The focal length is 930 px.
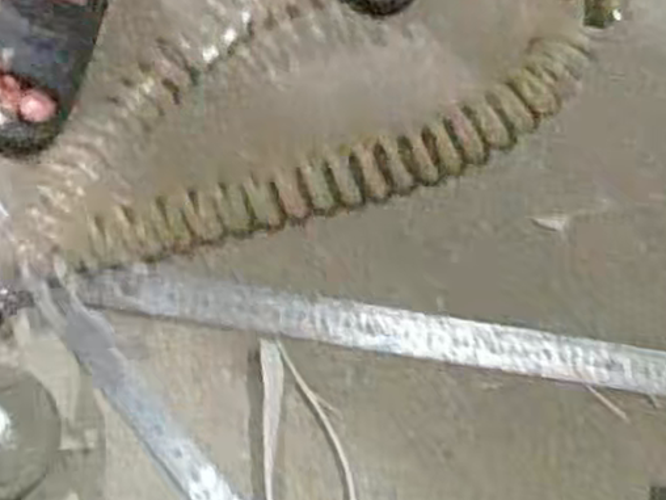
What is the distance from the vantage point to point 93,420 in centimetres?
75.6

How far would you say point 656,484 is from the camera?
2.692 feet

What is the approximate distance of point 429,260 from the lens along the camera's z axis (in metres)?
0.835

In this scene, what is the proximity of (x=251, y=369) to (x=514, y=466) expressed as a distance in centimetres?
23.2

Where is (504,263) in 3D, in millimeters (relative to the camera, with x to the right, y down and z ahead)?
(147, 10, 840)

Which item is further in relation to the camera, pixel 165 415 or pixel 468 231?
pixel 468 231

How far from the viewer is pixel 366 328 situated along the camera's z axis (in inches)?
31.72

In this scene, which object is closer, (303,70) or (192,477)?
(192,477)

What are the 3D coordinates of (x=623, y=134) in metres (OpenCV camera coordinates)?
(0.262, -0.107, 0.882)

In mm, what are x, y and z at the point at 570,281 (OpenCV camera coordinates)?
(202, 25, 836)

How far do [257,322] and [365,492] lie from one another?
16.1 centimetres

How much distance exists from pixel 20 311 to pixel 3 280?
31 mm

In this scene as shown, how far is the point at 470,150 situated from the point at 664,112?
197 millimetres

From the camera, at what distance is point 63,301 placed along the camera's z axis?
773 millimetres

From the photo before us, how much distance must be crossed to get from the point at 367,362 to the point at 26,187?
13.14 inches

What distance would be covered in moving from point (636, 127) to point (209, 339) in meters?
0.436

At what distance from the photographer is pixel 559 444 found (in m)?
0.816

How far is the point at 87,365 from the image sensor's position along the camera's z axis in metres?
0.766

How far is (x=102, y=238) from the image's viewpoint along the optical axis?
76.4cm

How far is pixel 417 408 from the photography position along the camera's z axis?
806mm
